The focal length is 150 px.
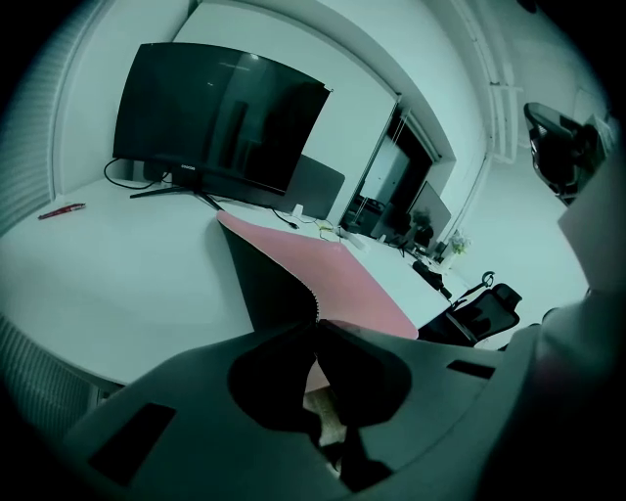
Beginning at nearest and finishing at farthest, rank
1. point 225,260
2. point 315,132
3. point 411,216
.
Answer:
point 225,260, point 315,132, point 411,216

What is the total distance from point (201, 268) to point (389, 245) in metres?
1.127

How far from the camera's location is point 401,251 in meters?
1.055

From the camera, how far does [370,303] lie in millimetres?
327

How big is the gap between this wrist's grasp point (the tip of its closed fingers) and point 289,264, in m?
0.235

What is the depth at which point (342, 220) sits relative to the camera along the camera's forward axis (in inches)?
43.85

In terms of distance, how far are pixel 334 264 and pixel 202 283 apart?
0.323 meters

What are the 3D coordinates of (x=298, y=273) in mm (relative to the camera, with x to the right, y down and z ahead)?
(-30, 50, 323)

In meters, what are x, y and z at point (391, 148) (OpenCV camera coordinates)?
(0.692, -0.895, 1.047)

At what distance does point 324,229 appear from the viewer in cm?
68.7

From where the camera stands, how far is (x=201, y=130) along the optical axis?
288 mm

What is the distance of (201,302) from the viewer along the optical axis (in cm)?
17.5

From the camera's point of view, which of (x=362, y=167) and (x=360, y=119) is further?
(x=362, y=167)

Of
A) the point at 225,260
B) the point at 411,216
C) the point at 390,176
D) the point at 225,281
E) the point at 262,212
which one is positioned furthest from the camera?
the point at 390,176

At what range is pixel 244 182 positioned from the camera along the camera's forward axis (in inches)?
16.43

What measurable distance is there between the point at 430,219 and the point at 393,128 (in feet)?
2.639

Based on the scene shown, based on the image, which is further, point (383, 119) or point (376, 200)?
point (376, 200)

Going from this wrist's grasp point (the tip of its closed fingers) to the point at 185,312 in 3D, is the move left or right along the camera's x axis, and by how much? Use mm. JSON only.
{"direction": "left", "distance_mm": 174}

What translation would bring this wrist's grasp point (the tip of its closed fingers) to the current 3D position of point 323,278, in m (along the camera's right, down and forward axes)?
(0.018, 0.012, 0.234)

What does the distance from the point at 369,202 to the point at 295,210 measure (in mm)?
900

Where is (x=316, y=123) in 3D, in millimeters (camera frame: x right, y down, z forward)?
(23, -688, 656)

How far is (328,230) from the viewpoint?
0.696 metres

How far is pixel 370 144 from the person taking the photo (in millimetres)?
821

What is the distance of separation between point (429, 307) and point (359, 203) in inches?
38.18

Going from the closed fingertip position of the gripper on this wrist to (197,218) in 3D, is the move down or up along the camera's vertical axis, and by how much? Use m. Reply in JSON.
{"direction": "up", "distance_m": 0.140}

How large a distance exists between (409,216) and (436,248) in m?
1.311

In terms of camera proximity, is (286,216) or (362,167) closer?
(286,216)
